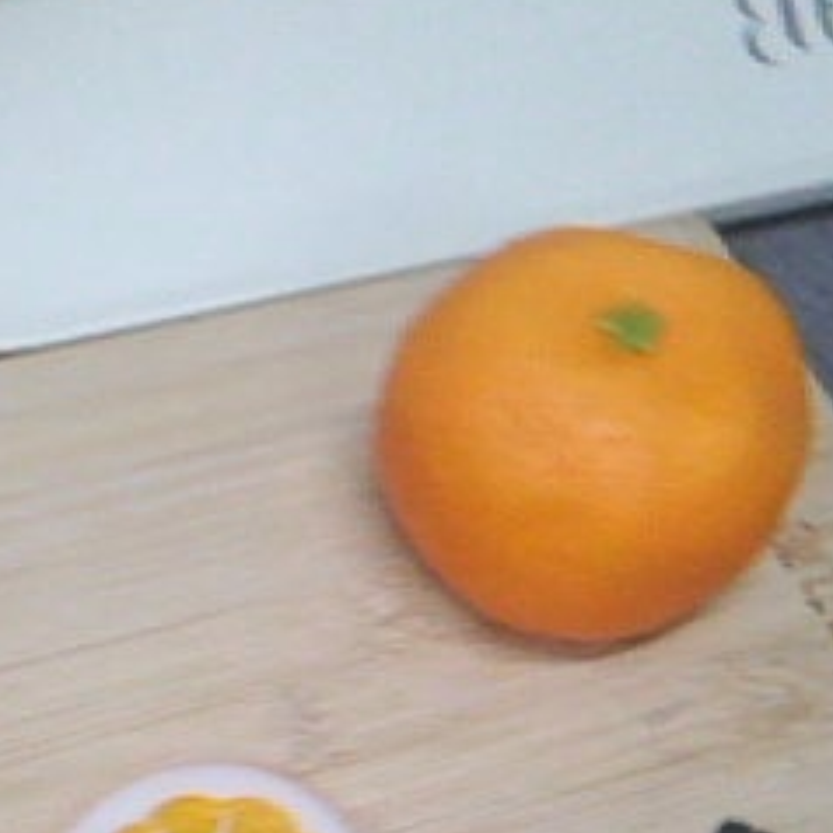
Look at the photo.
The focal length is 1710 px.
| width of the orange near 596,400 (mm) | 70 |
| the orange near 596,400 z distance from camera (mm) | 280 |
